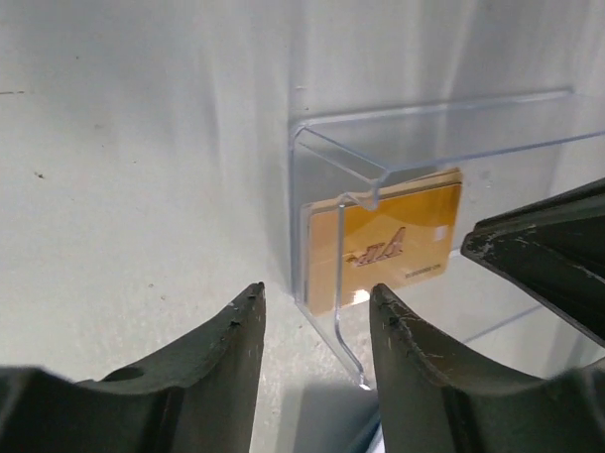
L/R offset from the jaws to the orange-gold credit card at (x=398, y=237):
0.039m right
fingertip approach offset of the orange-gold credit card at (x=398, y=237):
0.054m
